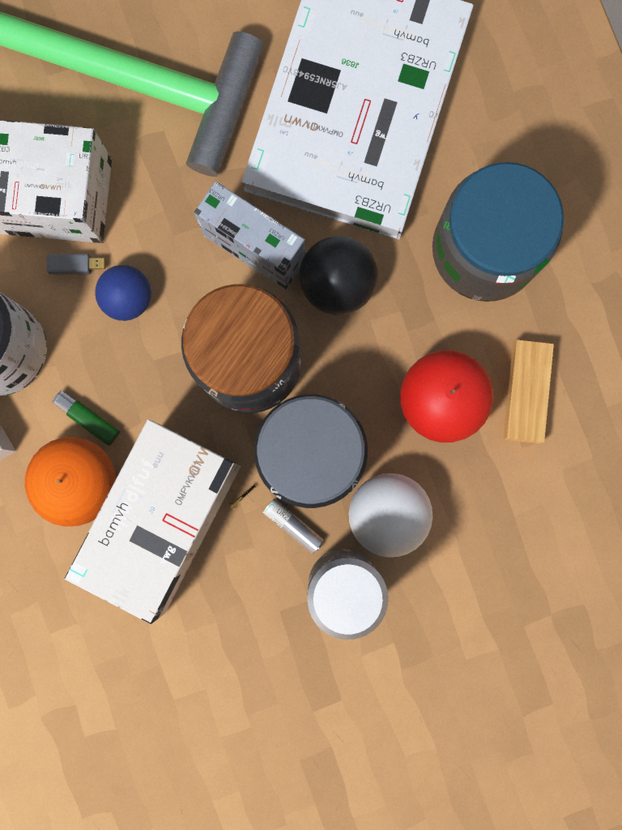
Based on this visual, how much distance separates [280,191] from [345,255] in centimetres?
8.2

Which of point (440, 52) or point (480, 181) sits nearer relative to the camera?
point (480, 181)

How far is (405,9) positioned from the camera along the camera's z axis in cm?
85.1

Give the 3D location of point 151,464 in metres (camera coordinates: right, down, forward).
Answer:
(-0.114, 0.035, 0.778)

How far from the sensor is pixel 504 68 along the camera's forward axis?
87.4 cm

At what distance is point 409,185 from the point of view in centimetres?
84.1

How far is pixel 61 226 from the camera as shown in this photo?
0.818m

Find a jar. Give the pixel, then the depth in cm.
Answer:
(242, 348), 72.9 cm

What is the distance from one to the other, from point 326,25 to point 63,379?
34.4 centimetres

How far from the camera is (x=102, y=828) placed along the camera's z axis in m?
0.831

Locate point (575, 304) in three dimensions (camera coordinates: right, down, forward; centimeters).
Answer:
(20.8, -8.7, 86.0)

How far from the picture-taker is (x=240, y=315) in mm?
730

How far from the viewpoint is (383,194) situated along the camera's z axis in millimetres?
840

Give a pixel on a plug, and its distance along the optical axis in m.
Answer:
(73, 263), 0.850 m

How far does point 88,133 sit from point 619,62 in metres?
0.423

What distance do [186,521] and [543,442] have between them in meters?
0.278

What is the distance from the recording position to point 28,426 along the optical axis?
0.854 m

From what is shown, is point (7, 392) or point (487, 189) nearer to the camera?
point (487, 189)
